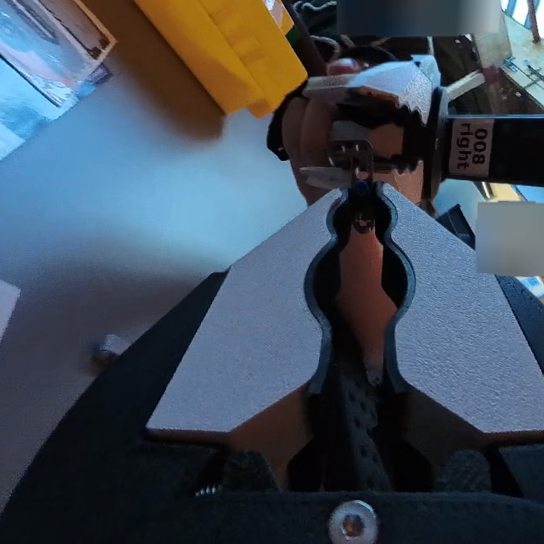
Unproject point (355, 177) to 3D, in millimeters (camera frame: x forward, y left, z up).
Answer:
(152, -31, 35)

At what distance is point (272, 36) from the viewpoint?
0.411 m

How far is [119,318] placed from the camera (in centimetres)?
22.3

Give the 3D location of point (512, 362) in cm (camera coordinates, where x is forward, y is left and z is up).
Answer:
(6.9, -4.2, -1.6)

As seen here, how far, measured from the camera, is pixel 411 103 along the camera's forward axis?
0.577ft

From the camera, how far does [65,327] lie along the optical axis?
0.197 m

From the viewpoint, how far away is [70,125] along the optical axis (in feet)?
0.838

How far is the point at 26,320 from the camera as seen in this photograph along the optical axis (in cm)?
18.4

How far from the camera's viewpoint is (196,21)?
411 mm

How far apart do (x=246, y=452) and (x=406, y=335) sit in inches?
1.30

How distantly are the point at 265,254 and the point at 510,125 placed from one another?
22.3 centimetres

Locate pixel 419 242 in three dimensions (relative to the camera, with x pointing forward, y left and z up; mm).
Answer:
(99, -36, 7)

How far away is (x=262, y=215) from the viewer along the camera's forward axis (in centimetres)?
43.8

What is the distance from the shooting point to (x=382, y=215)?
120 mm
